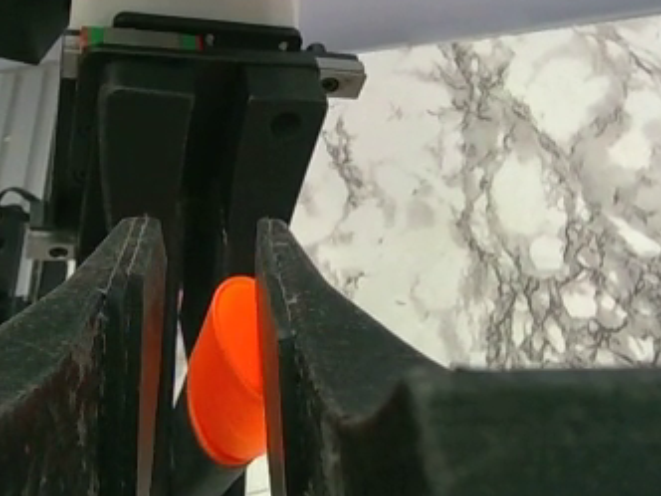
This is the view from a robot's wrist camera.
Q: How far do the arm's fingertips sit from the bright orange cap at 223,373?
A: About 2.5 cm from the bright orange cap at 223,373.
